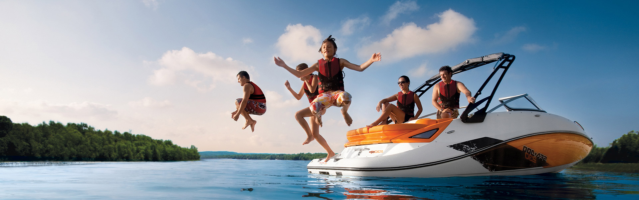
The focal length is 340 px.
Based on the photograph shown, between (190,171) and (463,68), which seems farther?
(190,171)

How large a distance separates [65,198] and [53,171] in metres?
9.11

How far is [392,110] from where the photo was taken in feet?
22.3

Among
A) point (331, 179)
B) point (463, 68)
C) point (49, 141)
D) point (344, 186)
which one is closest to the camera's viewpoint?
point (344, 186)

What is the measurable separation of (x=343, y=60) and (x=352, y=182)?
1853 millimetres

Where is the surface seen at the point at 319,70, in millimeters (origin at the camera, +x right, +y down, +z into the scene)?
(-3, -464, 5301)

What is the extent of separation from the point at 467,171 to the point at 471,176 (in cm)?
16

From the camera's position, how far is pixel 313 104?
16.8 ft

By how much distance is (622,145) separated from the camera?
15.5 metres

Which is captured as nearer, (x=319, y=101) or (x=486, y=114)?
(x=319, y=101)

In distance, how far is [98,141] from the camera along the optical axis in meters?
62.6

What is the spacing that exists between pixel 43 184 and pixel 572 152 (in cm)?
929

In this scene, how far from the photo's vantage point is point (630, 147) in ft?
49.6

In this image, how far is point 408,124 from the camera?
5977mm

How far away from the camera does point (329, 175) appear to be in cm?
740

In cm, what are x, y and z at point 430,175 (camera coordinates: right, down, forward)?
(188, 127, 569)

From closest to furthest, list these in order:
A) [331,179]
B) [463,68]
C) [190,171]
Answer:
[331,179] → [463,68] → [190,171]

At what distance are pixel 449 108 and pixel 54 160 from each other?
62.2m

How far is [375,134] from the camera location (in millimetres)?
6414

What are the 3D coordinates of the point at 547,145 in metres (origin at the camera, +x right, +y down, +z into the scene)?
(4.18, 0.84, 6.17)

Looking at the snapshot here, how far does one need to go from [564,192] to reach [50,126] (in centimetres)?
7456

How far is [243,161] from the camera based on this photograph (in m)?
45.5

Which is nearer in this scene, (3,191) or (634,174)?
(3,191)
